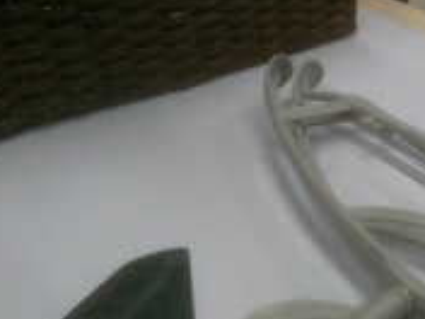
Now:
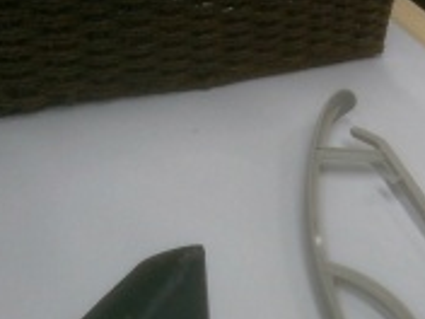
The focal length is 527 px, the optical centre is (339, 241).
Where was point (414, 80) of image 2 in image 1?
[394, 50]
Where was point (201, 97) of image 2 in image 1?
[183, 97]
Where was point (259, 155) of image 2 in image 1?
[255, 138]
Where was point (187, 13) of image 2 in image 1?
[154, 8]
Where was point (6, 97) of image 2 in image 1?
out of view
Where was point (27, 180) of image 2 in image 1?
[15, 198]
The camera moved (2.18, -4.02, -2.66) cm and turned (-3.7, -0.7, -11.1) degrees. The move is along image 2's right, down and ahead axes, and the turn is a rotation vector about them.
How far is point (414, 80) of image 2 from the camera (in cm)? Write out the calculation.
In image 1: (394, 50)
Lens distortion: small
Without the rotation = (394, 50) rotated by (3.7, 0.7, 11.1) degrees = (442, 26)
Disparity in y = 26 - 80 = -54 px
Pixels from centre = 26 - 241 = -215 px
Depth = (focal length * move down - pixels from centre * move ahead) / disparity = (527 * (-4.02) - (-215) * (-2.66)) / (-54) = (-2118.54 - 571.9) / (-54) = -2690.44 / (-54) = 49.8 cm
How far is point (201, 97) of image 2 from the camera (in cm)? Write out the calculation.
In image 1: (183, 97)
Lens distortion: small
Without the rotation = (183, 97) rotated by (3.7, 0.7, 11.1) degrees = (221, 33)
Disparity in y = 33 - 97 = -64 px
Pixels from centre = 33 - 241 = -208 px
Depth = (focal length * move down - pixels from centre * move ahead) / disparity = (527 * (-4.02) - (-208) * (-2.66)) / (-64) = (-2118.54 - 553.28) / (-64) = -2671.82 / (-64) = 41.7 cm
